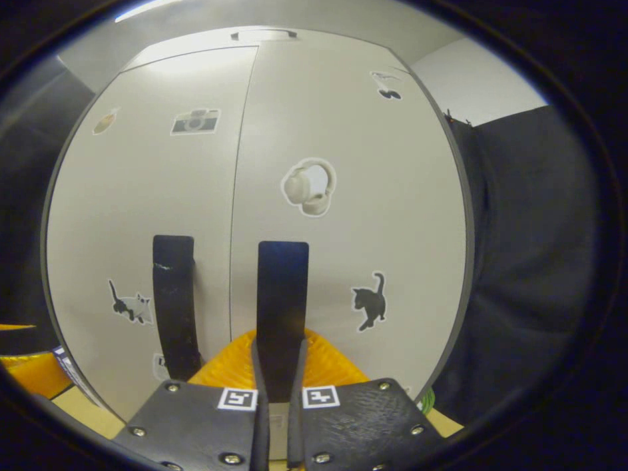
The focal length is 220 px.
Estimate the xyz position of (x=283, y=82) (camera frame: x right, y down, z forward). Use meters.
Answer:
(-0.024, -0.193, 0.177)

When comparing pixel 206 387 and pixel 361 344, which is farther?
pixel 361 344

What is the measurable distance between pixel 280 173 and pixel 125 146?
0.560 ft

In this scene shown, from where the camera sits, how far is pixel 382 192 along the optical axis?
0.178m

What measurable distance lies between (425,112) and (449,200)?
138 millimetres

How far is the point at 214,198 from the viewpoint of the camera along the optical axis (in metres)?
0.152

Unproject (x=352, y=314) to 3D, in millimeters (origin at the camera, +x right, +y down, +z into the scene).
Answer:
(34, 73, 163)

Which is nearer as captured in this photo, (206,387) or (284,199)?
(206,387)

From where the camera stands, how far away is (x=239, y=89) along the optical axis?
0.547ft

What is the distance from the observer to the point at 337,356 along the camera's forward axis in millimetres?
101

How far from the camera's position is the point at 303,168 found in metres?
0.168

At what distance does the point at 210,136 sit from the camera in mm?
156

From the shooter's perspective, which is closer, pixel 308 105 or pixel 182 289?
pixel 182 289

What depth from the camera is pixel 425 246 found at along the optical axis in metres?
0.181

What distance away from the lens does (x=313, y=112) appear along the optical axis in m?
0.177

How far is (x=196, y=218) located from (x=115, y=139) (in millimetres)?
160

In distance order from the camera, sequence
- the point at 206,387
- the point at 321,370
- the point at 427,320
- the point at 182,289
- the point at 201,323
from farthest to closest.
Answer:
1. the point at 427,320
2. the point at 201,323
3. the point at 182,289
4. the point at 321,370
5. the point at 206,387

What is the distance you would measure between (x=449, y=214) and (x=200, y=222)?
9.37 inches

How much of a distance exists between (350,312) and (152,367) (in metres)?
0.203

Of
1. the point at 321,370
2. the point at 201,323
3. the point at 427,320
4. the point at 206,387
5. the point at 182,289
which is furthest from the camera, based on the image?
the point at 427,320

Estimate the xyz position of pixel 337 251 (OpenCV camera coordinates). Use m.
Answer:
(0.019, 0.014, 0.165)

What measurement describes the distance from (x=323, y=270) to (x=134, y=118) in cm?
27.0

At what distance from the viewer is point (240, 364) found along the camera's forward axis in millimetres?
86
